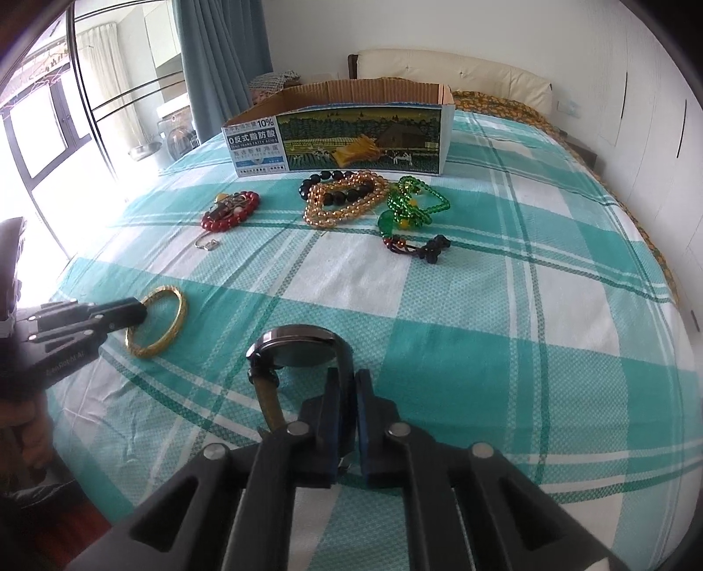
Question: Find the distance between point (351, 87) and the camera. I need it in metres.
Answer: 0.350 m

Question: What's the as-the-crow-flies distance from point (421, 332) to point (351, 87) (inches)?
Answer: 17.0 in

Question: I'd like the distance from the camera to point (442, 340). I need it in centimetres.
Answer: 14.7 cm

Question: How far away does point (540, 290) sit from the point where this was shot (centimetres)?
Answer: 16.0 cm

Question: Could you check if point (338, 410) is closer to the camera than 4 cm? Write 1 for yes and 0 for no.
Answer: 0

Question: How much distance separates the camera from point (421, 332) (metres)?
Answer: 0.152 m

